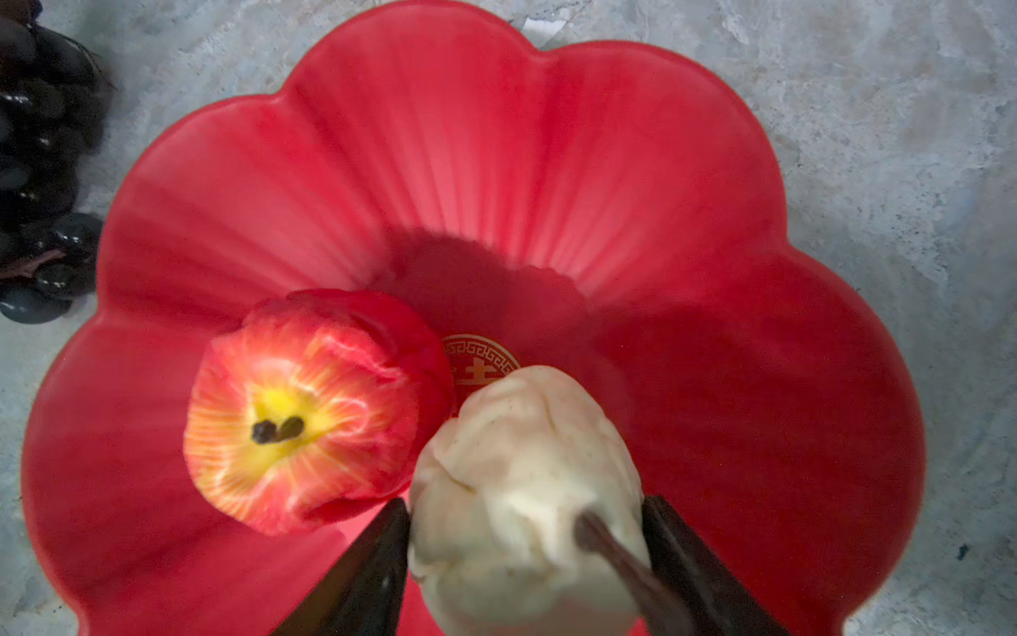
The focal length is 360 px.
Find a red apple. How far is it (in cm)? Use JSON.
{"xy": [323, 400], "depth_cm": 8.9}
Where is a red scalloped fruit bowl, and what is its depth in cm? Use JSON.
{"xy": [556, 195], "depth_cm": 14.1}
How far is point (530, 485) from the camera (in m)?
0.074
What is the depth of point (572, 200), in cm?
14.0
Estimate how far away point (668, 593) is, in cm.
6.2
